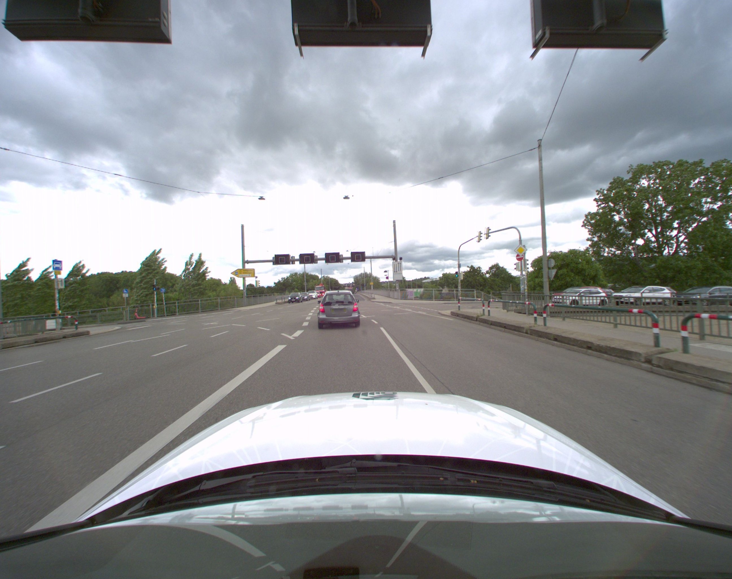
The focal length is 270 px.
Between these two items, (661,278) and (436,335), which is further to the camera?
(661,278)

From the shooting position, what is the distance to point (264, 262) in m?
34.7

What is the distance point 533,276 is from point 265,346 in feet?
135

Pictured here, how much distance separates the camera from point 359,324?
1098 cm

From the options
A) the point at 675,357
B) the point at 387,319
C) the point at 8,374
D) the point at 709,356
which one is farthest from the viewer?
the point at 387,319

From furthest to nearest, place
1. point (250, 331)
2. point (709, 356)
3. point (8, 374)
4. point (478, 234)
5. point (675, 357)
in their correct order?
point (478, 234)
point (250, 331)
point (8, 374)
point (709, 356)
point (675, 357)

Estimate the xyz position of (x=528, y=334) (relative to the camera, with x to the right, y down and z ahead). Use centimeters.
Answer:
(475, 137, 825)

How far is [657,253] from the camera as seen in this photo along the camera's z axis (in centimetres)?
3858

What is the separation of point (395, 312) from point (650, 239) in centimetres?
3899

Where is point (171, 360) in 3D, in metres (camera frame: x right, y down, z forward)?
(-4.84, 1.74, 6.64)

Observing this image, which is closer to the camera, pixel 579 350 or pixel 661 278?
pixel 579 350

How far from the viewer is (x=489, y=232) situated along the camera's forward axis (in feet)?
75.9

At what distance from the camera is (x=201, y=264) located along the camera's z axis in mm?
28670

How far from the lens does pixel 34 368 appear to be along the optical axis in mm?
6735

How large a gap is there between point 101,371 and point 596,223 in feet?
178

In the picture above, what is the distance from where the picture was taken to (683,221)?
33288mm

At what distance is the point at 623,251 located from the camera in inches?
1767

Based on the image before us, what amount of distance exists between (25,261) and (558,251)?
61.6 metres

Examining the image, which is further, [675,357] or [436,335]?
[436,335]

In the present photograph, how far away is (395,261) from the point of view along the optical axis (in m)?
35.6

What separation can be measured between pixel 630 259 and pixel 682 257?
536 centimetres

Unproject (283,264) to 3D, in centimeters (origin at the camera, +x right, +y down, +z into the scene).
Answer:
(-1127, -294, 3536)

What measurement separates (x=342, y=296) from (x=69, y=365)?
7.64 metres
